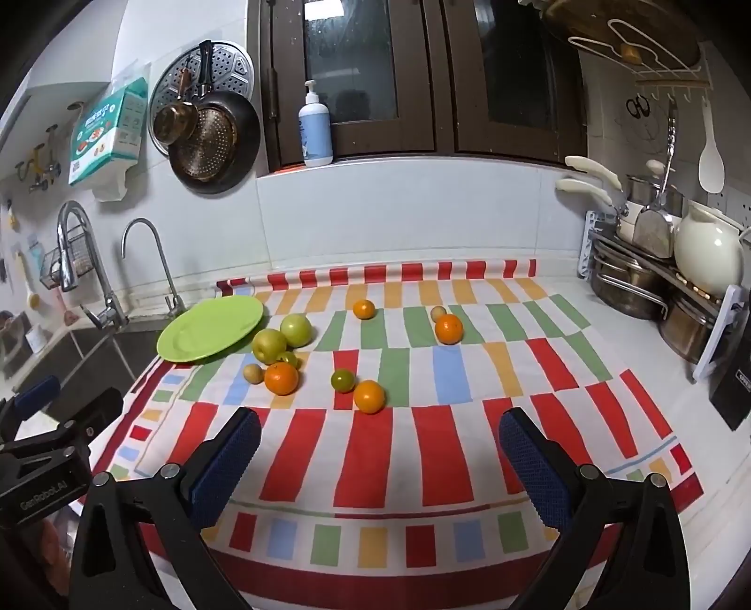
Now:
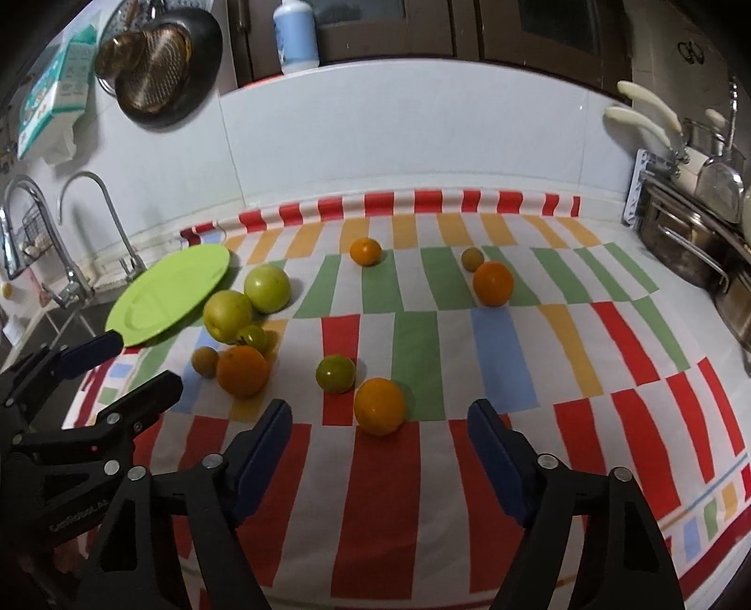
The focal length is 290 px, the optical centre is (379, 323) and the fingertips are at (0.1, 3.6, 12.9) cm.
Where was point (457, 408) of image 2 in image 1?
[417, 401]
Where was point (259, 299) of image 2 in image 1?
[291, 336]
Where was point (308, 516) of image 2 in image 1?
[321, 461]
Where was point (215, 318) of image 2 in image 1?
[262, 346]
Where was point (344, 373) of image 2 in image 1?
[348, 380]
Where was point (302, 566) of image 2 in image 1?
[314, 491]
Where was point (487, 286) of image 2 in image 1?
[444, 332]
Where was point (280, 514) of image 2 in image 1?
[303, 461]
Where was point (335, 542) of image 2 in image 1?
[337, 475]
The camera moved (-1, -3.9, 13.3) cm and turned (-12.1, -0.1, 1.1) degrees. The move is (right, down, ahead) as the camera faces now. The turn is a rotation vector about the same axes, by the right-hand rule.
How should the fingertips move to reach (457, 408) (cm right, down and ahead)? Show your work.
In image 1: (417, 401)
Lens distortion: small
Without the rotation = (417, 401) rotated by (12.1, 0.1, -1.1) degrees = (417, 337)
Parallax in y = 337 - 408 = -71 px
Pixels from centre = 337 - 323 = 14 px
Depth = (focal length * move down - pixels from centre * move ahead) / parallax = (290 * (-3.9) - 14 * 13.3) / (-71) = (-1131 - 186.2) / (-71) = -1317.2 / (-71) = 18.6 cm
Right of the camera ~ 5.3 cm
Down from the camera ~ 5.8 cm
Offset = (right, down, depth) - fingertips = (5.3, 5.8, 18.6) - (0.1, 3.6, 12.9) = (5.2, 2.2, 5.7) cm
Between the fingers? no
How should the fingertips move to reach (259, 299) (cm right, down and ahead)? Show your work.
In image 1: (291, 336)
Lens distortion: too large to triangulate
Depth by eye ~ 25.9 cm
Right of the camera ~ -11.4 cm
Down from the camera ~ -2.3 cm
Offset = (right, down, depth) - fingertips = (-11.4, -2.3, 25.9) - (0.1, 3.6, 12.9) = (-11.5, -5.9, 13.0) cm
Between the fingers? no
